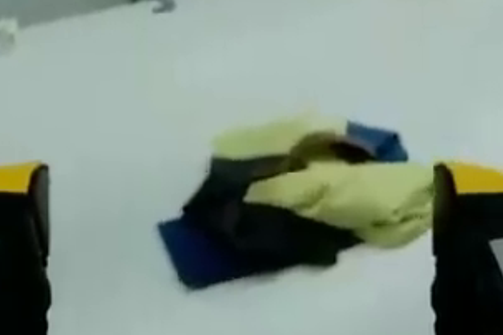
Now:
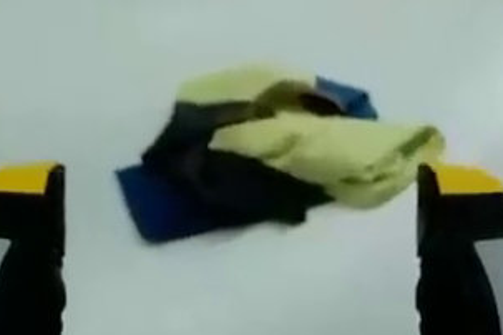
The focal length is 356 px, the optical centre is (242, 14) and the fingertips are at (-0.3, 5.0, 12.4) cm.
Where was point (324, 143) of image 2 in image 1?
[354, 190]
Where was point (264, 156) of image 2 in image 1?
[297, 207]
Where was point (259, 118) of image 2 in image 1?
[292, 171]
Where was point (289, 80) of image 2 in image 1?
[319, 132]
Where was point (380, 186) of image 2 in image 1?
[407, 226]
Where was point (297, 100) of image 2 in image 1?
[329, 149]
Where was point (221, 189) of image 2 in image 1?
[257, 237]
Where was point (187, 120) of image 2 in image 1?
[223, 174]
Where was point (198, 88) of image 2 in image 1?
[233, 143]
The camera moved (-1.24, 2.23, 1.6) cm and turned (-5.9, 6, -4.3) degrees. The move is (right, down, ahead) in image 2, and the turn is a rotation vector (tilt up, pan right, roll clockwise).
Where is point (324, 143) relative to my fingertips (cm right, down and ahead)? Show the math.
In image 1: (354, 190)
Lens distortion: too large to triangulate
Depth by eye ≈ 28.2 cm
Right of the camera ≈ 7.0 cm
Down from the camera ≈ 10.9 cm
Offset = (right, down, depth) - fingertips = (7.0, 10.9, 28.2) - (-0.3, 5.0, 12.4) = (7.3, 5.9, 15.8) cm
Between the fingers? no
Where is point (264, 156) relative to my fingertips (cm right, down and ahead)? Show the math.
In image 1: (297, 207)
Lens distortion: too large to triangulate
Depth by eye ≈ 27.0 cm
Right of the camera ≈ 1.8 cm
Down from the camera ≈ 11.5 cm
Offset = (right, down, depth) - fingertips = (1.8, 11.5, 27.0) - (-0.3, 5.0, 12.4) = (2.1, 6.5, 14.6) cm
Between the fingers? no
